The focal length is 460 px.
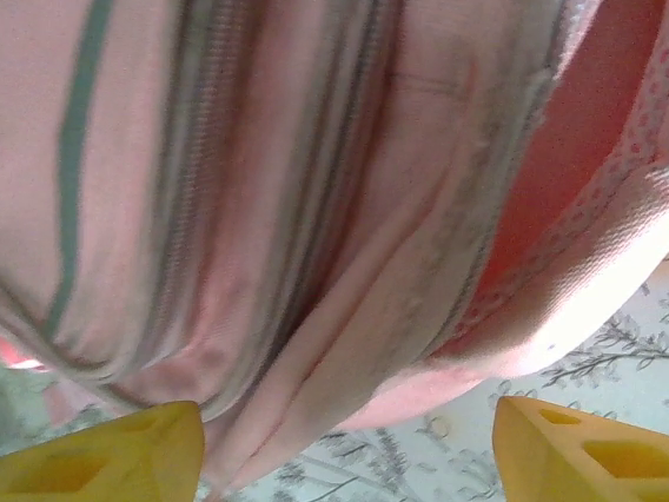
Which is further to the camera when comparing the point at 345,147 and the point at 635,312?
the point at 635,312

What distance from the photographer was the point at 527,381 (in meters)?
0.143

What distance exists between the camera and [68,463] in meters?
0.072

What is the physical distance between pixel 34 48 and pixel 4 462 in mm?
140

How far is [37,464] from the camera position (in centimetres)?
6.8

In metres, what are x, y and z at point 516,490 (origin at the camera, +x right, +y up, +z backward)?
(0.033, -0.044, -0.083)

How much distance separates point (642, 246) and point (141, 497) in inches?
4.05

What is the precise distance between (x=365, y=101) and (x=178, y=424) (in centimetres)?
7.5

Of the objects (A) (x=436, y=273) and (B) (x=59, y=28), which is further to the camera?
(B) (x=59, y=28)

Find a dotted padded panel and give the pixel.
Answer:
(604,189)

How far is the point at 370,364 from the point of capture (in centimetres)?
10.2

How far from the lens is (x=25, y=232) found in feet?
0.532

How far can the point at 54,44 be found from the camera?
14.6 centimetres

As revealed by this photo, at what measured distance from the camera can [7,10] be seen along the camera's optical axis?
0.541 feet

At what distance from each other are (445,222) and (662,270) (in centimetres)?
7.7

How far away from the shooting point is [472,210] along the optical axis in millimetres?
89

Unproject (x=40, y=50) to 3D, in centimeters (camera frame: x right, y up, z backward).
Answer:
(-9.7, 6.6, -15.1)

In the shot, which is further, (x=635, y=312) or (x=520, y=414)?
(x=635, y=312)
